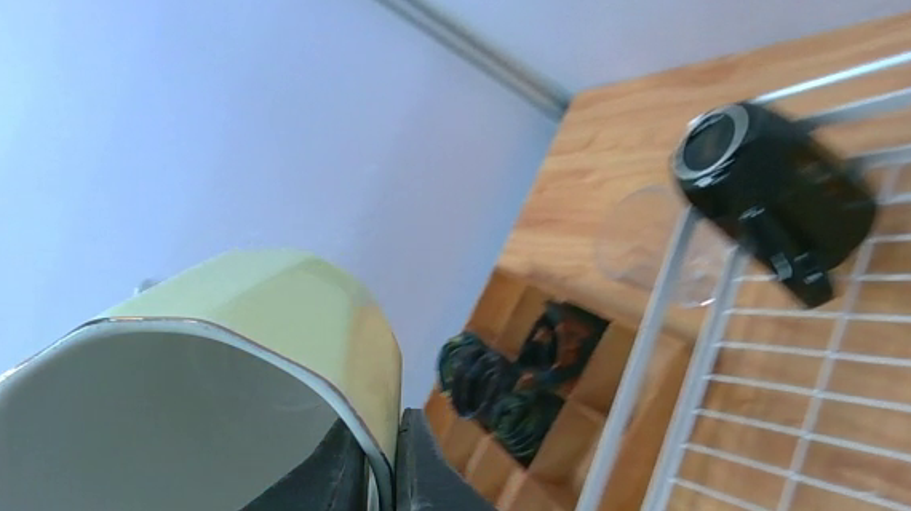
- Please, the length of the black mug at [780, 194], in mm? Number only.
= 125
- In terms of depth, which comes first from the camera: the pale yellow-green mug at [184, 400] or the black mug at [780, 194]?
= pale yellow-green mug
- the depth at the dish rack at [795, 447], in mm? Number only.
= 422
